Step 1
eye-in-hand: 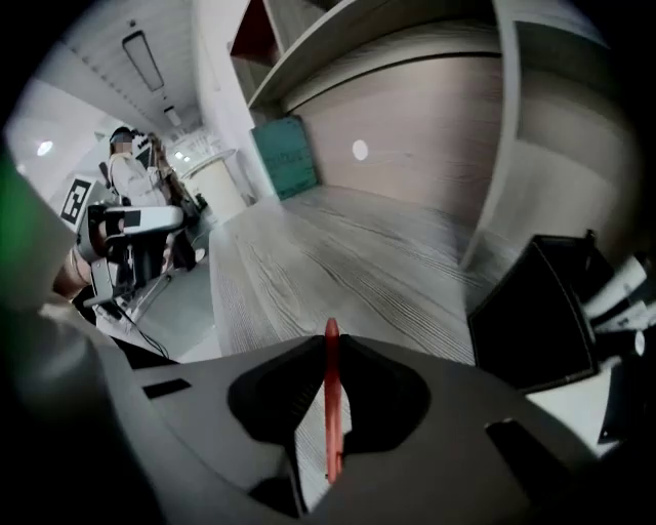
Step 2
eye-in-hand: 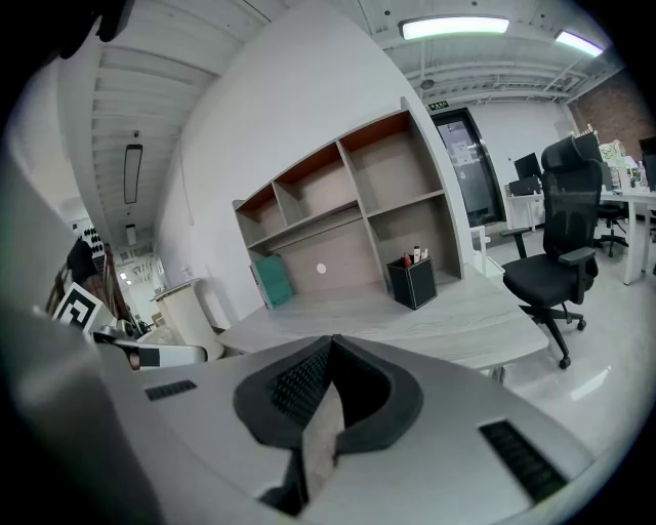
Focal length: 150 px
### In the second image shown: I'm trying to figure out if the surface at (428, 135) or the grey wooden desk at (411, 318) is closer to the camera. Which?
the grey wooden desk at (411, 318)

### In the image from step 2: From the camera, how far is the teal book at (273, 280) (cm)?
76.2 cm

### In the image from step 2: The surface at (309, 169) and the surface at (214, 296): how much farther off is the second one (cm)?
81.0 cm

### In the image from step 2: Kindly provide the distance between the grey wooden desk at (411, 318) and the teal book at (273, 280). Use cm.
65.5 cm

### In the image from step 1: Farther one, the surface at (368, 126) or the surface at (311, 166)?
the surface at (311, 166)

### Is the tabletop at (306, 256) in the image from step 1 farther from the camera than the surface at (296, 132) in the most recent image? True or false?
false

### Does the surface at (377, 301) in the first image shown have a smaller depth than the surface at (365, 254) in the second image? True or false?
true

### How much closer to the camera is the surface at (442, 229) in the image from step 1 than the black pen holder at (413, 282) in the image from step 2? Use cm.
11.1 cm

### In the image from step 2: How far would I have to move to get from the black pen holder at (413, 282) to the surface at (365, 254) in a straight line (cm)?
30.8 cm

